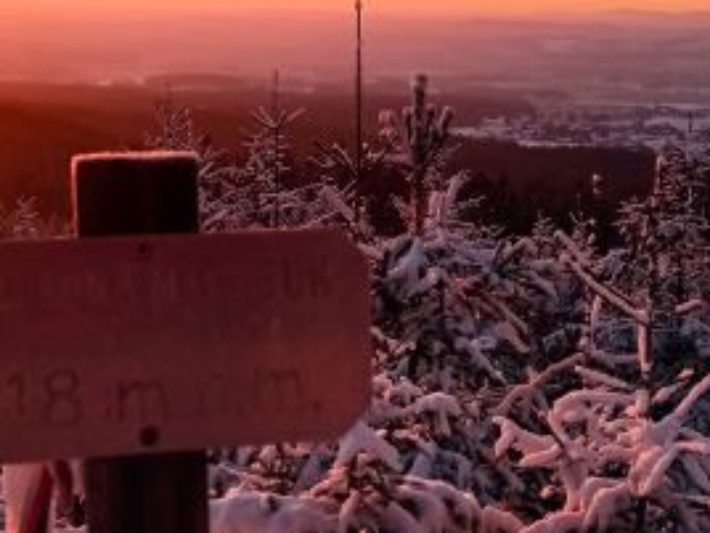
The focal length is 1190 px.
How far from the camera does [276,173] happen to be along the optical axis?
1921cm

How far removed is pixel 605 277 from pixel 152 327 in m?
18.3

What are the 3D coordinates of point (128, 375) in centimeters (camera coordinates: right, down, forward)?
(-40, 19, 209)

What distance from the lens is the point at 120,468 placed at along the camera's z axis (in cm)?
219

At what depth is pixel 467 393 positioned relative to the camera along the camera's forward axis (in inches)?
441

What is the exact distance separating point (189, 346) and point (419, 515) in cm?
553

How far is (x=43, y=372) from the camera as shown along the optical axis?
206 centimetres

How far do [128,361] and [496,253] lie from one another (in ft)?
28.2

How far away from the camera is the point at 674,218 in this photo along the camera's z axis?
1019 inches

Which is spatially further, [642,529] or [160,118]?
[160,118]

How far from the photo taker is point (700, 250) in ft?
90.1

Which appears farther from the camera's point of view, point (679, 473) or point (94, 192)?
point (679, 473)

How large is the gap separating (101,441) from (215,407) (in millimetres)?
208

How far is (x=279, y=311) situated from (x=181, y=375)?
0.68 ft

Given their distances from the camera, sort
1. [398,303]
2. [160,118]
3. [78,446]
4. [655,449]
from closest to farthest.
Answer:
1. [78,446]
2. [655,449]
3. [398,303]
4. [160,118]

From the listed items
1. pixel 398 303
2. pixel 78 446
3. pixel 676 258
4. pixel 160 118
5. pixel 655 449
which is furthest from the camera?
pixel 676 258

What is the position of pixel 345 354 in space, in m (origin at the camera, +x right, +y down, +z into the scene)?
(-0.02, 0.16, 2.19)

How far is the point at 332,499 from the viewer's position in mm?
7611

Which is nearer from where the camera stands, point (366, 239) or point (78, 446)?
point (78, 446)

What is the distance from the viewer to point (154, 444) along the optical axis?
2.11 meters

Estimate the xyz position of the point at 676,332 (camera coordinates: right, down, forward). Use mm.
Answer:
(6633, 1343, 25152)

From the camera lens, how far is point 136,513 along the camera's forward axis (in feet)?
7.26

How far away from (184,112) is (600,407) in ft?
42.5
